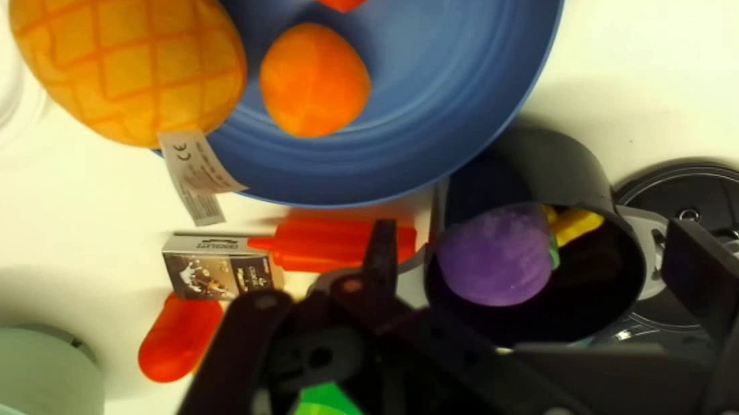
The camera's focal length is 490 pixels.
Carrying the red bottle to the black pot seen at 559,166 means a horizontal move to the right in the frame.
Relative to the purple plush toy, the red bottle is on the left in the image.
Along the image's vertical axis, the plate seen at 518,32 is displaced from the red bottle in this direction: up.
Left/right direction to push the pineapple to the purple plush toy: right.
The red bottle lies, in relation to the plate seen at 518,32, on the left side of it in the image.
